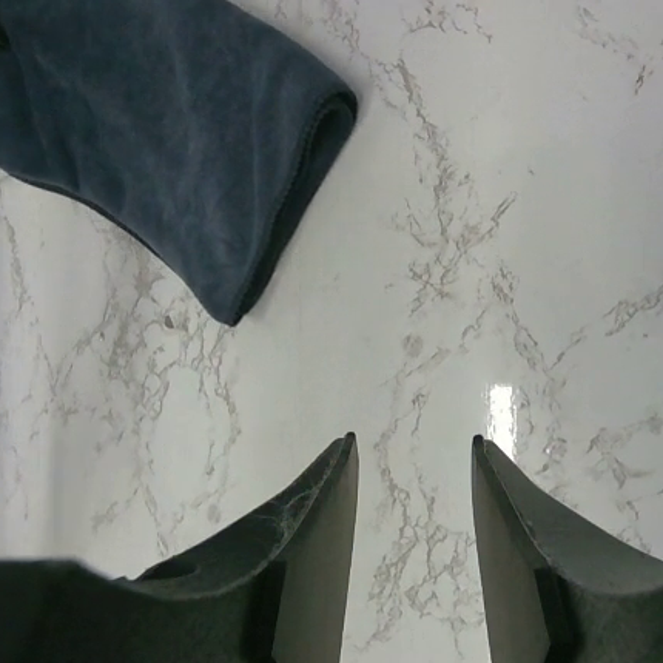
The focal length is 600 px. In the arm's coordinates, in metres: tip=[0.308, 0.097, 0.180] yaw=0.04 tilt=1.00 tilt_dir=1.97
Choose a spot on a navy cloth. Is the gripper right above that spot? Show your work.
Navy cloth: pixel (178, 116)
Going straight down, the gripper lands at: (579, 425)
Error right in the image ≈ -0.248 m
Error up in the image ≈ 0.199 m
Image right, in the arm's axes = (cos(yaw), sin(yaw)) = (cos(0.04), sin(0.04)) = (0.999, 0.040)
Image up, in the arm's axes = (-sin(yaw), cos(yaw)) = (-0.040, 0.999)
Move = error right × image right + error up × image up = -0.248 × (0.999, 0.040) + 0.199 × (-0.040, 0.999) = (-0.256, 0.189) m
Target = tip + move = (0.308, 0.097) + (-0.256, 0.189) = (0.052, 0.286) m
Length of the move = √((-0.256)² + 0.189²) = 0.318 m
Lined up (within 0.02 m)? 0.318 ≥ 0.02, so no
